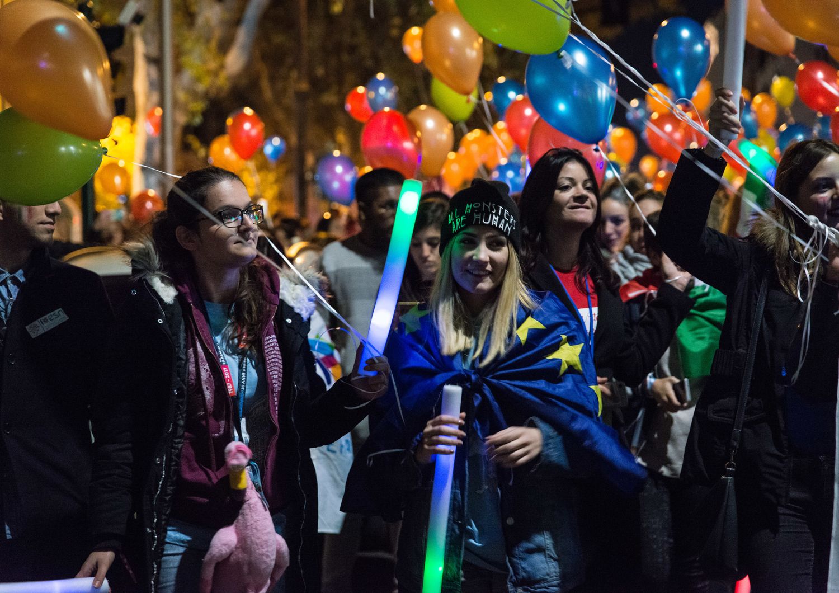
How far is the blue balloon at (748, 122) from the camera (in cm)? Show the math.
Edge pixels: (745, 101), (754, 138)
Actual size ≈ 37.3 cm
Apparent size = √((754 - 745)² + (138 - 101)²) = 38 px
Focal length ≈ 930 px
Depth = focal length × actual size / apparent size = 930 × 37.3 / 38 = 912.9 cm
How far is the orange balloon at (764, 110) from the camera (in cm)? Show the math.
Edge pixels: (764, 92), (764, 128)
Actual size ≈ 36.6 cm
Apparent size = 128 - 92 = 36 px
Depth = focal length × actual size / apparent size = 930 × 36.6 / 36 = 945.5 cm
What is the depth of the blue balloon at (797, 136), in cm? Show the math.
Edge pixels: (777, 145), (810, 128)
Actual size ≈ 29.3 cm
Apparent size = √((810 - 777)² + (145 - 128)²) = 37 px
Depth = focal length × actual size / apparent size = 930 × 29.3 / 37 = 736.5 cm
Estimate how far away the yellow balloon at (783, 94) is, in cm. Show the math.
Edge pixels: (784, 76), (784, 108)
Actual size ≈ 34.5 cm
Apparent size = 108 - 76 = 32 px
Depth = focal length × actual size / apparent size = 930 × 34.5 / 32 = 1002.7 cm
